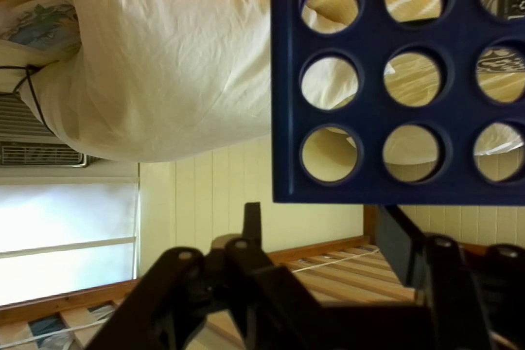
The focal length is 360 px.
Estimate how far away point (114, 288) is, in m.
1.110
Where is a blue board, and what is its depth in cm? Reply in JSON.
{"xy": [452, 40], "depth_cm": 14.3}
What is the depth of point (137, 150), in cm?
50.3
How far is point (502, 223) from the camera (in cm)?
157.5
